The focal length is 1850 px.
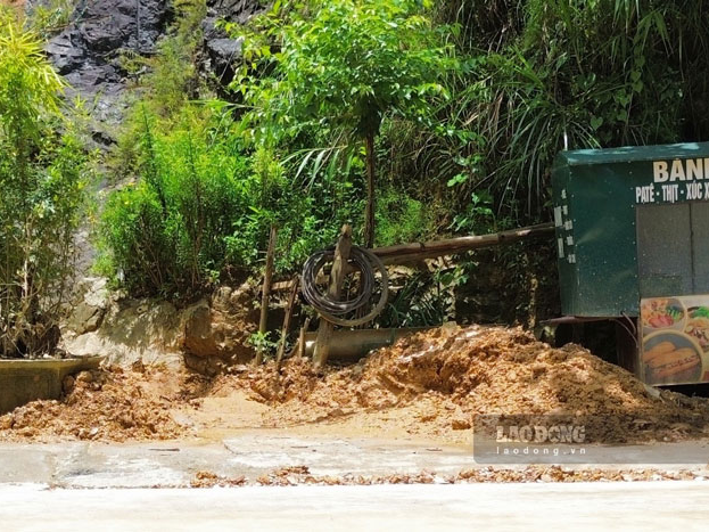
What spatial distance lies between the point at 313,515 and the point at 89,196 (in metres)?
10.7

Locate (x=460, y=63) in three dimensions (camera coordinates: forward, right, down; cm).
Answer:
(1840, 105, -201)

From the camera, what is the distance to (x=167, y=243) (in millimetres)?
19564

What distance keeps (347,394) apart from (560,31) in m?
6.16

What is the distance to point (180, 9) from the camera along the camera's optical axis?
28.1 m

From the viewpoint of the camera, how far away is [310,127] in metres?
19.3

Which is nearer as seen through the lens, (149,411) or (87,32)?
(149,411)

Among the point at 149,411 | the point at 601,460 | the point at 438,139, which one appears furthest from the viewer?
the point at 438,139

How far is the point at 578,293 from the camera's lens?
1628cm

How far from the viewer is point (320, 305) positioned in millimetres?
17014

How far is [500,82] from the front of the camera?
20.0m

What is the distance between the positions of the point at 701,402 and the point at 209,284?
20.1ft

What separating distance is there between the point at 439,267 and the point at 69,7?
34.9 feet

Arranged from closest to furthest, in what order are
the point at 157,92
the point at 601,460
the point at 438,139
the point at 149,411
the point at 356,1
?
the point at 601,460
the point at 149,411
the point at 356,1
the point at 438,139
the point at 157,92

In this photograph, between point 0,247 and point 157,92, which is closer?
point 0,247

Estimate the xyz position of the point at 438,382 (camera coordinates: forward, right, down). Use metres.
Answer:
(15.76, 0.72, 0.99)

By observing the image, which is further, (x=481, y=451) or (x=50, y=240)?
(x=50, y=240)

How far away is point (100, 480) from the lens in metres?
9.99

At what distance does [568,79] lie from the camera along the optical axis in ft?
66.7

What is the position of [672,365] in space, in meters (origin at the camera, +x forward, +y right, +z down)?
(16.19, 2.77, 0.86)

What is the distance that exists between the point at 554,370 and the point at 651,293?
6.18 feet

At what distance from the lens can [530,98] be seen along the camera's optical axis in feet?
65.3

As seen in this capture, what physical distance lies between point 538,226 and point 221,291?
11.3 ft
